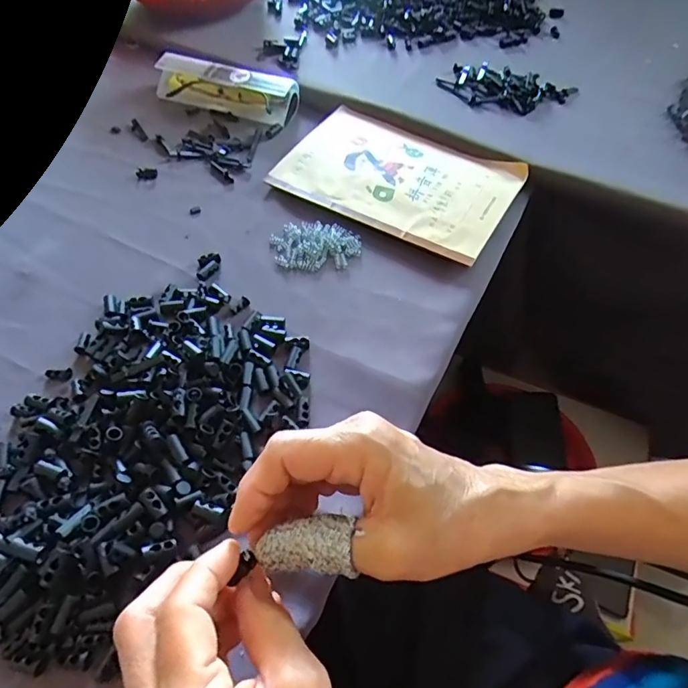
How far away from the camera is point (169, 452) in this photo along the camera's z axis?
0.985 feet

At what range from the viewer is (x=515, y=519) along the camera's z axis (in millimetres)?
214

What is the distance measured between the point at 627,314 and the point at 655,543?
43.1 cm

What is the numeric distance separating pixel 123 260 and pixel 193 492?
0.225m

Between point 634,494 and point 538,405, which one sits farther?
point 538,405

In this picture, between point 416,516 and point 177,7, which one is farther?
point 177,7

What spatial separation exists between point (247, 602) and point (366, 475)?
7.5cm

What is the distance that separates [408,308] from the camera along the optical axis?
1.292ft

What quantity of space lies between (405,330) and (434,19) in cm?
48.8

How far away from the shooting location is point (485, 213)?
0.439 meters

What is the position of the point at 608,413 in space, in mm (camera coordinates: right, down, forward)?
(402, 105, 761)

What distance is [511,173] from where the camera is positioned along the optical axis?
479 millimetres

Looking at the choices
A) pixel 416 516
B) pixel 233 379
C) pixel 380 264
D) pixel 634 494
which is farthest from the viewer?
pixel 380 264

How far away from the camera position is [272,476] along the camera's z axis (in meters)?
0.208

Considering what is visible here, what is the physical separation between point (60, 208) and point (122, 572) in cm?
33.6

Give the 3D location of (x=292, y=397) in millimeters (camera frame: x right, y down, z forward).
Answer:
(-35, 36, 338)

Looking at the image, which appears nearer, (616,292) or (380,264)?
(380,264)

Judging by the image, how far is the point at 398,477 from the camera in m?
0.203

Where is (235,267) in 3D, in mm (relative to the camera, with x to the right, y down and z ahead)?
(-89, -63, 414)

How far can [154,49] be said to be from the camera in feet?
2.079

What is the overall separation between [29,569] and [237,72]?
497 mm

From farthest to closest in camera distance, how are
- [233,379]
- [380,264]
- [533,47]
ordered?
1. [533,47]
2. [380,264]
3. [233,379]

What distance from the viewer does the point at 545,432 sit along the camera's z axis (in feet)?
2.352
